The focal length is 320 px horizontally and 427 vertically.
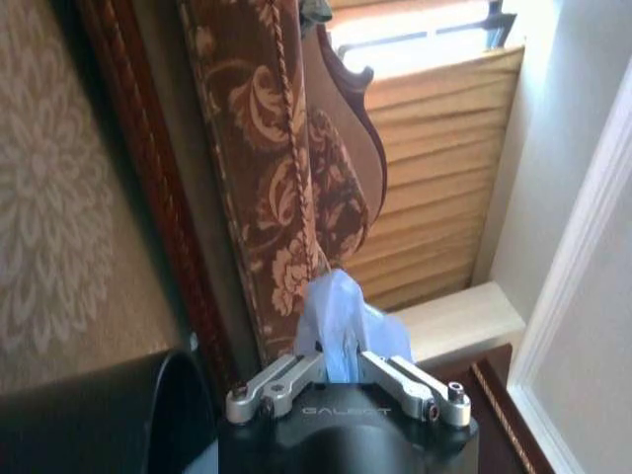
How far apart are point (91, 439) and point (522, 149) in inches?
117.27

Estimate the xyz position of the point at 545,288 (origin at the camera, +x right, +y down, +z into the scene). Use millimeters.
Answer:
(1735, 270, 2466)

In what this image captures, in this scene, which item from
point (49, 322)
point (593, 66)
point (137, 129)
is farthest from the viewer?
point (593, 66)

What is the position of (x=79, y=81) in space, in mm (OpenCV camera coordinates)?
(-489, -244, 647)

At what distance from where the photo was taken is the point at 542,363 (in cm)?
285.0

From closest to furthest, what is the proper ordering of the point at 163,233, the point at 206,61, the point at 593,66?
the point at 206,61, the point at 163,233, the point at 593,66

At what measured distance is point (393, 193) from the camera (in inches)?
108.65

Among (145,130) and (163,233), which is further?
(163,233)

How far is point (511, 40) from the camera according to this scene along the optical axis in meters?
2.465

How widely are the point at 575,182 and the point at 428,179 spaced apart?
1007mm

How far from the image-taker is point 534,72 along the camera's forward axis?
91.94 inches

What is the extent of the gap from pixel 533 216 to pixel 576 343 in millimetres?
810

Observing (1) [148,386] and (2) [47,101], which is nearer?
(1) [148,386]

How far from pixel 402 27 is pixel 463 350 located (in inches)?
76.09

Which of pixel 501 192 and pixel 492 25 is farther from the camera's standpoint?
pixel 501 192

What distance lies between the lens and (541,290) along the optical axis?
251.2 cm

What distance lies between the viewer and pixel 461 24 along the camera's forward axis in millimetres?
2332

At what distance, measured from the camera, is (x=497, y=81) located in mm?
2475

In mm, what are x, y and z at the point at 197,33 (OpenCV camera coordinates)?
(-214, -274, 558)

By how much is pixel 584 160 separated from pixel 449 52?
1.044 metres

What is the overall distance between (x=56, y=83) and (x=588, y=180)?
8.568ft

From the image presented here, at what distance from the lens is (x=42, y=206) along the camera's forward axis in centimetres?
51.0

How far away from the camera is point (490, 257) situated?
309.7 cm
